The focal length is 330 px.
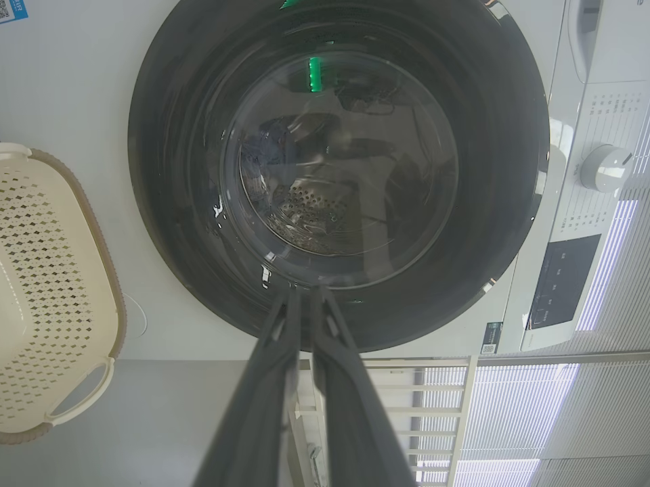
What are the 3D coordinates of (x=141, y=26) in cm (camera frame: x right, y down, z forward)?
(-18.9, -22.6, 32.1)

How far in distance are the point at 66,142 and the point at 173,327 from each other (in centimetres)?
29.9

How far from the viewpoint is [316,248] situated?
17.94 inches

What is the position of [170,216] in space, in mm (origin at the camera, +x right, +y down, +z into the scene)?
(-183, -32, 382)

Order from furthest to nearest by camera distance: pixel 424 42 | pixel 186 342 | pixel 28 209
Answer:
pixel 186 342 > pixel 28 209 > pixel 424 42

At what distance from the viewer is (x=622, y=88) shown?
1.116 ft

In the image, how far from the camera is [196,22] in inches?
11.63

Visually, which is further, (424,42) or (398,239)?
(398,239)

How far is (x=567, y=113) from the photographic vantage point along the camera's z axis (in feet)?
1.144

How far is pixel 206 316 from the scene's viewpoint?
19.59 inches

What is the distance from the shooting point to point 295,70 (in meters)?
0.347

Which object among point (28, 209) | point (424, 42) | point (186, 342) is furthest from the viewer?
point (186, 342)

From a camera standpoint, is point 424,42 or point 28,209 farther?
point 28,209

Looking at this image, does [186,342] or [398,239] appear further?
[186,342]

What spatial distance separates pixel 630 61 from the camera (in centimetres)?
33.0

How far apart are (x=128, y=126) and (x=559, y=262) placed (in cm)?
54.7

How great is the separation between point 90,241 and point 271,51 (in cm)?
32.9

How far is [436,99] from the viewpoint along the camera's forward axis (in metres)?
0.351

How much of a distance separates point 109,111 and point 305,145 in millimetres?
231

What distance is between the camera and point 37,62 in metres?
0.343

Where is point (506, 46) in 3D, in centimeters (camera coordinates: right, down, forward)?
(16.5, -18.0, 29.5)

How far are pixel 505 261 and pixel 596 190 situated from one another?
0.461ft

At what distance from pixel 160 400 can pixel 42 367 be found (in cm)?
40.7
